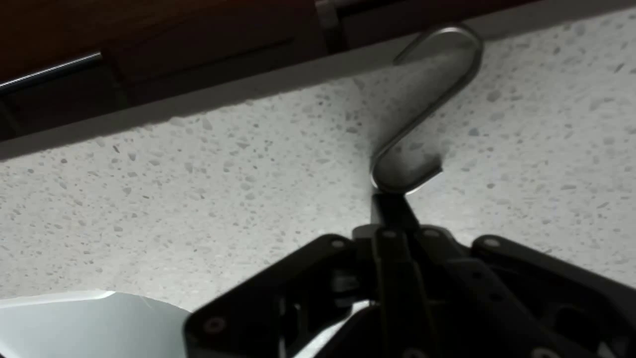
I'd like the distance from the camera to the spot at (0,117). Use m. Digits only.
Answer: 0.455
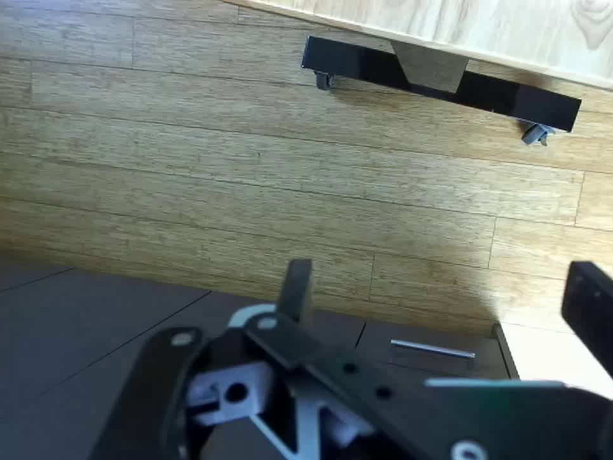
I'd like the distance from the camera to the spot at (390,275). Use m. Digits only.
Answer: 1.204
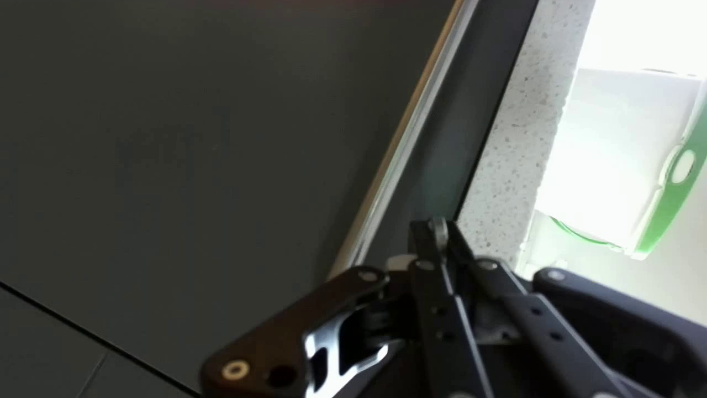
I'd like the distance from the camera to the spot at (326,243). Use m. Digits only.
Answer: 0.226
